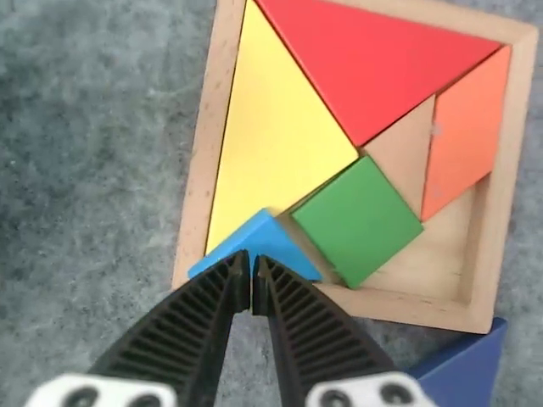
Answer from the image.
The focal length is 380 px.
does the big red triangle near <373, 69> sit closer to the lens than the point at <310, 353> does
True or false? False.
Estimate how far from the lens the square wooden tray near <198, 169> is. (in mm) 139 mm or so.
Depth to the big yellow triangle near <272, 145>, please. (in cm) Estimated at 14.2 cm.
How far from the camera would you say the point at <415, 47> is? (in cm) That's 14.7 cm.
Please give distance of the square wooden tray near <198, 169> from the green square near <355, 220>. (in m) About 0.061 m apart.
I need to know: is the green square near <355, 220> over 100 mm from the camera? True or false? True.
